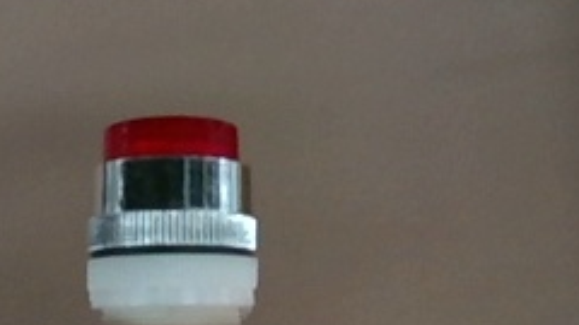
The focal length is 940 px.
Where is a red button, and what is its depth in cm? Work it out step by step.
Pixel: (155, 136)
Edge pixels: (104, 138), (237, 136)
Apparent size = √((237 − 104)² + (138 − 136)²) = 133 px
True size ≈ 2.3 cm
Depth = focal length × true size / apparent size = 940 × 2.3 / 133 = 16.3 cm
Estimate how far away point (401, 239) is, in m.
0.450
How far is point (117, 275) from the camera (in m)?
0.150
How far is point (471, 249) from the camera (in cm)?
44.9
